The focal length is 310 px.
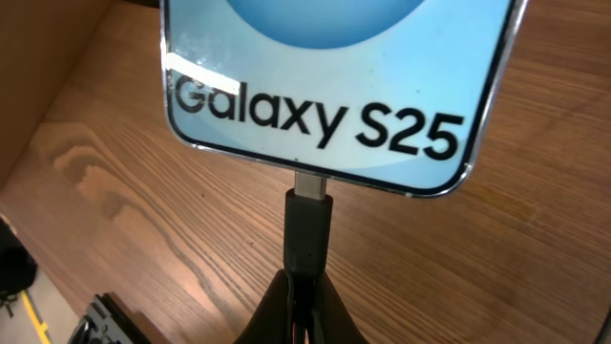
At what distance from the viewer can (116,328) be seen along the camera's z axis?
1.316 feet

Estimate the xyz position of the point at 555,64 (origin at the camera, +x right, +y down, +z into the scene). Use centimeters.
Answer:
(25.8, -10.9, 31.3)

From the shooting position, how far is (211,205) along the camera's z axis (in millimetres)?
422

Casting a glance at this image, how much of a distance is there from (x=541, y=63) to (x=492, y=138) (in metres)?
0.094

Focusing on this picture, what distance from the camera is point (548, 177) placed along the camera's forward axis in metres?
0.289

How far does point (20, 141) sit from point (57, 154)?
0.119 m

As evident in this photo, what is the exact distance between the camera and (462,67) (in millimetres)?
52

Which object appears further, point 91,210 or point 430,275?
point 91,210

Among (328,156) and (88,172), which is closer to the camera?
(328,156)

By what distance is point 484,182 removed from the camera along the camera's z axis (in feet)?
1.009

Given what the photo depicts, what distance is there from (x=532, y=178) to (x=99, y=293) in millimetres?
574

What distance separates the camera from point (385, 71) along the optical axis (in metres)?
0.056

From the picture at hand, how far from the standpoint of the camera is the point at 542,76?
0.314m

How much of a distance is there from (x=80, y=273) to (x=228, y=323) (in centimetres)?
28.5

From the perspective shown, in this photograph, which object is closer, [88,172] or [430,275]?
[430,275]

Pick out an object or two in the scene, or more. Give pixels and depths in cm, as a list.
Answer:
- black connector (310, 227): 8.5 cm

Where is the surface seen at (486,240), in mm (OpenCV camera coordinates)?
(176, 66, 294)

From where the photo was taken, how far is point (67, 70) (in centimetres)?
63.3
